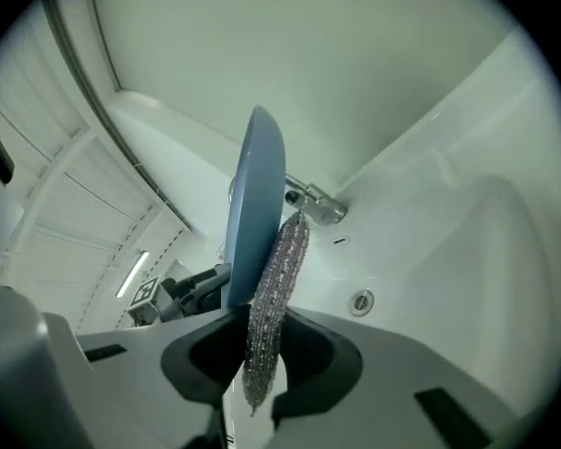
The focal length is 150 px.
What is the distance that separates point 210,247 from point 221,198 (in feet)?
2.801

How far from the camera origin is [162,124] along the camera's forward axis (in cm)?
55.2

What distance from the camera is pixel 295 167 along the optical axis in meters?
0.566

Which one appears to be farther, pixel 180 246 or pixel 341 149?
pixel 180 246

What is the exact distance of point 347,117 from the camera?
32.9 cm

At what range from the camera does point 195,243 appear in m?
3.579

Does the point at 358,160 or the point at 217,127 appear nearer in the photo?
the point at 358,160

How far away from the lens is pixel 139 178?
144.3 cm

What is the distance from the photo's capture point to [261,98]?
15.47 inches

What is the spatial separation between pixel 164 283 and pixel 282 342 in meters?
0.203

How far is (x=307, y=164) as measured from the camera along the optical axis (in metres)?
0.527

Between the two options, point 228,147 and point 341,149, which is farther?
point 228,147

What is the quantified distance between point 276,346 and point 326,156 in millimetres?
510

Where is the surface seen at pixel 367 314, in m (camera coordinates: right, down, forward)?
(0.193, 0.190, 0.268)

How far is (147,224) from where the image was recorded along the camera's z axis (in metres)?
2.071

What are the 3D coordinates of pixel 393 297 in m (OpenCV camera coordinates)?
(0.222, 0.137, 0.232)

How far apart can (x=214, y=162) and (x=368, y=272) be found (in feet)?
2.218

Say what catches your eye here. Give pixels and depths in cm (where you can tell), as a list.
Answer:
- plate (255, 202)
- scrubber (277, 284): 8.6 cm
